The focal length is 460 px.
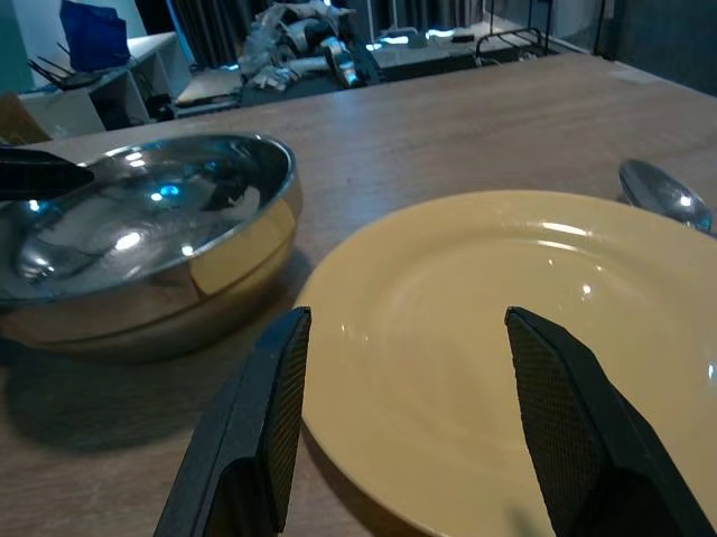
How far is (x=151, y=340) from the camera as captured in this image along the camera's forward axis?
189 mm

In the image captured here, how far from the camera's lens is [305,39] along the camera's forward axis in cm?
163.0

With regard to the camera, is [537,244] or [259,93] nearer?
[537,244]

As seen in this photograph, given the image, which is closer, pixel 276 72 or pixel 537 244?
pixel 537 244

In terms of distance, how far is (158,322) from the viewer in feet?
0.594

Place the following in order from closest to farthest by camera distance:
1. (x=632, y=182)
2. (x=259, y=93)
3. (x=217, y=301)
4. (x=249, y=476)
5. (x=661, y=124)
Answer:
(x=249, y=476), (x=217, y=301), (x=632, y=182), (x=661, y=124), (x=259, y=93)

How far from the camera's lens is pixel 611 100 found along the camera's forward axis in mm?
448

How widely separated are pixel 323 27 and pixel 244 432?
1.801 meters

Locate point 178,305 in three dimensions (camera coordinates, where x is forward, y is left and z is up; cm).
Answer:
(18.1, 7.3, -1.8)

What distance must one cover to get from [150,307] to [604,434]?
0.159 m

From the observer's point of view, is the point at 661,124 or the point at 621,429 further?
the point at 661,124

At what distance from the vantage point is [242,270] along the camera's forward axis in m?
0.192

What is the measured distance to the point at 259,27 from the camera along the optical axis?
5.443ft

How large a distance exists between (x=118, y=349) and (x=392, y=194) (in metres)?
0.218

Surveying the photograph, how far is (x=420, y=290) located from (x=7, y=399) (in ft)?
0.671

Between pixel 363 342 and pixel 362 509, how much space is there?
7.0 cm

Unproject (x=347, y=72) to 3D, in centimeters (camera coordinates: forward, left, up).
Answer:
(139.1, 3.9, 58.3)

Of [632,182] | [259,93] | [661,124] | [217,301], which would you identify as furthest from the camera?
[259,93]

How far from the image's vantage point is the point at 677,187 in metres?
0.267

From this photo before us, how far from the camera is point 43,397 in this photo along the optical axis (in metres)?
0.212

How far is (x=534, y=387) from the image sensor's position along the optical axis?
9.1 centimetres

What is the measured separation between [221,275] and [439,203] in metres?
0.137

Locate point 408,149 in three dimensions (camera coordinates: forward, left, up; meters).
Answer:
(0.411, -0.043, 0.102)
